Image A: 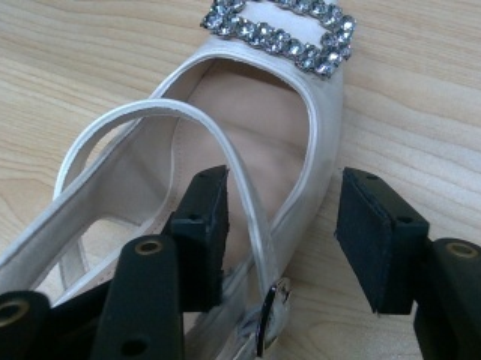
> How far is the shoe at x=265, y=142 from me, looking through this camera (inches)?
6.2 in
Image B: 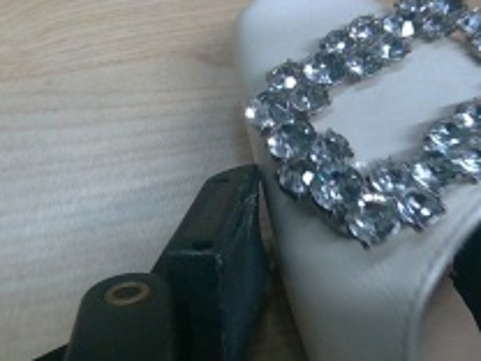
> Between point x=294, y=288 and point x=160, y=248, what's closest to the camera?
point x=294, y=288
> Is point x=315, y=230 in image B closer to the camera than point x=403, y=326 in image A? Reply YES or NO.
YES
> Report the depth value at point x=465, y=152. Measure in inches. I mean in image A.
5.6 in
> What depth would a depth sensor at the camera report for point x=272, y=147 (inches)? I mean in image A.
6.2 in
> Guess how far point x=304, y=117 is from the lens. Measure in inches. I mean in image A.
6.2 in
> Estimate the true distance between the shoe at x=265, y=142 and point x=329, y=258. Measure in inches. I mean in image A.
2.4 in
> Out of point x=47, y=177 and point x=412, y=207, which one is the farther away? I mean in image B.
point x=47, y=177
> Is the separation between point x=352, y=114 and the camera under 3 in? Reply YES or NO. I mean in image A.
NO
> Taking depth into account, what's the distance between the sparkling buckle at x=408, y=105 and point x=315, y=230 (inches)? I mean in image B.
1.0 in
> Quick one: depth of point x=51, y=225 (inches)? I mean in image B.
4.8 in
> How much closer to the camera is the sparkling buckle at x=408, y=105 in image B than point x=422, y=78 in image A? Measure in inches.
2.9 in
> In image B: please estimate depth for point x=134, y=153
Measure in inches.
5.1 in
